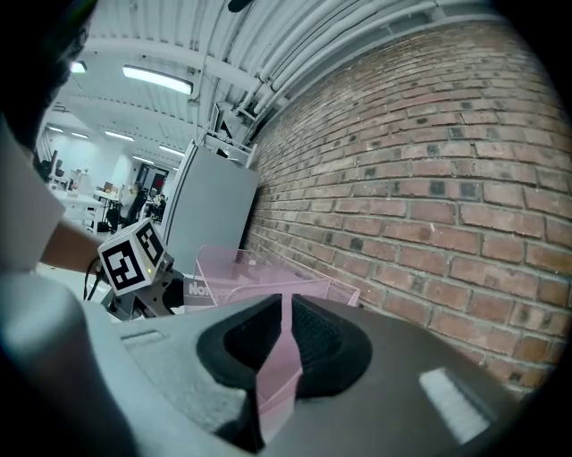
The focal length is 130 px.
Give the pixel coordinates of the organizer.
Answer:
[260, 277]

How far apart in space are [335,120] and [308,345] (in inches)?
32.56

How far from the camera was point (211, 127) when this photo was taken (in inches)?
79.59

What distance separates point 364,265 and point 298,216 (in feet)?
1.194

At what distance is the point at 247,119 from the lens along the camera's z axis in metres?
1.652

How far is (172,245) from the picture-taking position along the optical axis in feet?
2.322

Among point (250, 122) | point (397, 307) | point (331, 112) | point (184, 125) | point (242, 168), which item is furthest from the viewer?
point (184, 125)

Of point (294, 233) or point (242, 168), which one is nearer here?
point (294, 233)

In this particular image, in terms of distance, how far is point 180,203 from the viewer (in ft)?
2.329

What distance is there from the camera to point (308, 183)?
2.027ft

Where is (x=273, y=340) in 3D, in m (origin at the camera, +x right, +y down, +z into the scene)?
(-0.010, 0.091, 0.091)

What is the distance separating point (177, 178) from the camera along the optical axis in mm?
682

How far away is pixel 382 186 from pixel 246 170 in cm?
86.8

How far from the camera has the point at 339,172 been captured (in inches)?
19.08

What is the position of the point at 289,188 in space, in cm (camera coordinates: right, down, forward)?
(1.7, -22.3, 74.5)

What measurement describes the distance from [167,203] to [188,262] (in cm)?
40.4

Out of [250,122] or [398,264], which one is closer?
[398,264]

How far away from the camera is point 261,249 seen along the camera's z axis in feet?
2.719
